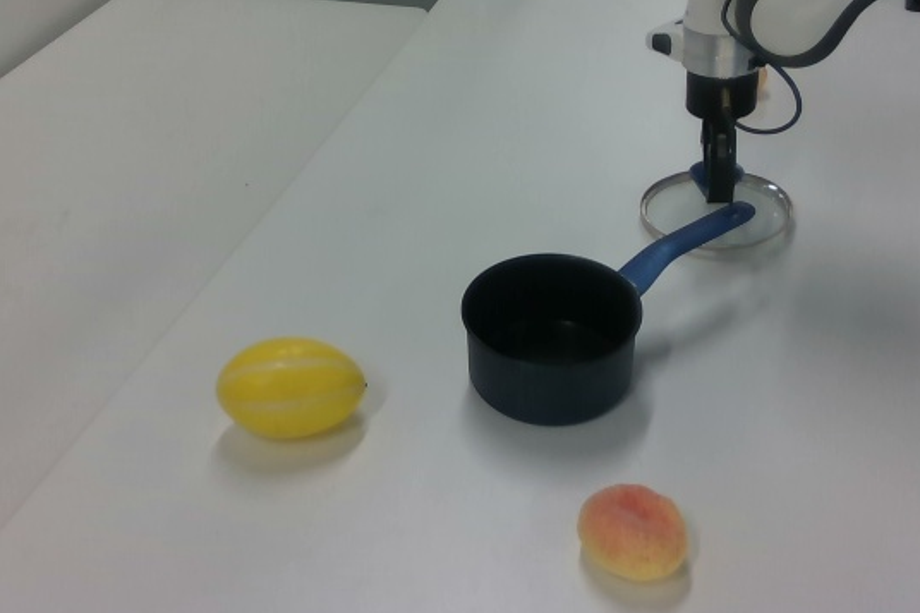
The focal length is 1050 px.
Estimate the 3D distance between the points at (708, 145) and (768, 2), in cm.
24.6
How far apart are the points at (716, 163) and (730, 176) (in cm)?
2.5
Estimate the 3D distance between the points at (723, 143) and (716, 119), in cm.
2.8
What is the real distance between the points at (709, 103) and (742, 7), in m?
0.163
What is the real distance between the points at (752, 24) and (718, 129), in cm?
18.9
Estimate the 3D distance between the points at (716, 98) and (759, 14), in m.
0.173
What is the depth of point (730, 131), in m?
1.133
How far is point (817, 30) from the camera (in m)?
0.933
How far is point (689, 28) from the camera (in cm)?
109.3
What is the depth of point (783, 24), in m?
0.940
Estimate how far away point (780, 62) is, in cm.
97.9
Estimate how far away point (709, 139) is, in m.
1.161
